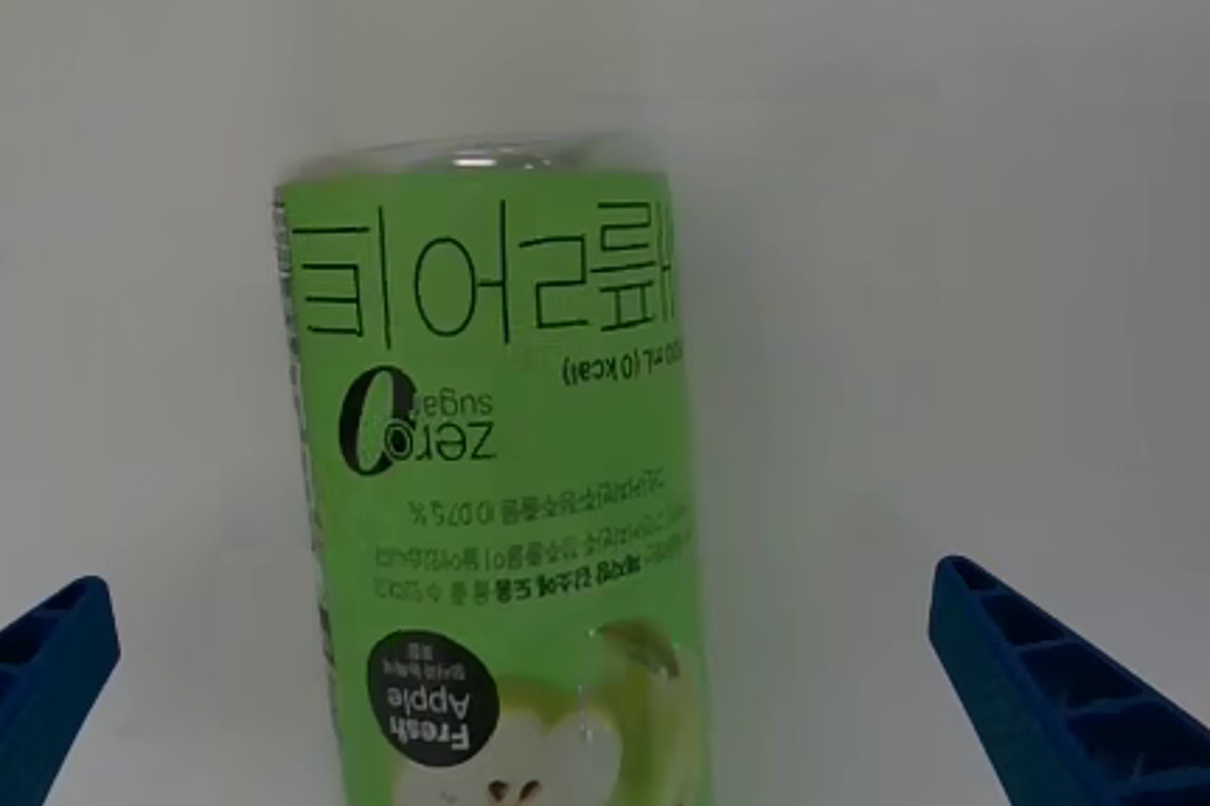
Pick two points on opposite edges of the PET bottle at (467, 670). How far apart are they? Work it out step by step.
Actual size ≈ 5.9 cm
Edges: (330, 684), (702, 648)
Size in pixels = √((702 − 330)² + (684 − 648)²) = 374 px
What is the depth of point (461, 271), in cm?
14.9
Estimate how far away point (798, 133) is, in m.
0.189
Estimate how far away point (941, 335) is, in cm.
18.5
